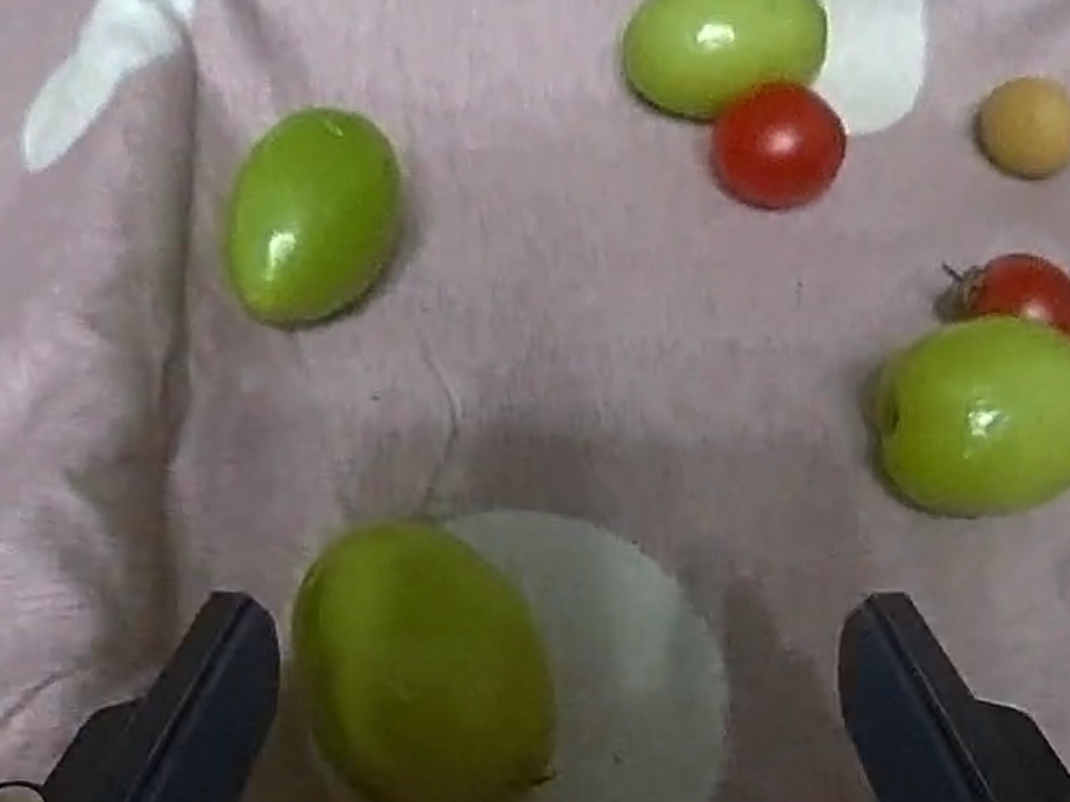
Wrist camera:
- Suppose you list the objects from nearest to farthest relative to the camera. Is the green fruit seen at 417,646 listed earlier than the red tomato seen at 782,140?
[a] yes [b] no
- [a] yes
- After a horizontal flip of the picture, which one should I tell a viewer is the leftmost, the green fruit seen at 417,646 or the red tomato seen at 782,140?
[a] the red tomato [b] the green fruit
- [a] the red tomato
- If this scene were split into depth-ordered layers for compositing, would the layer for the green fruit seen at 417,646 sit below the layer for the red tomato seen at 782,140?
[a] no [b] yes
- [a] no
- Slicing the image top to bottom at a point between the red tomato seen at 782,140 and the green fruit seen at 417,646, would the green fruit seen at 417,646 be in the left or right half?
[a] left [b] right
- [a] left
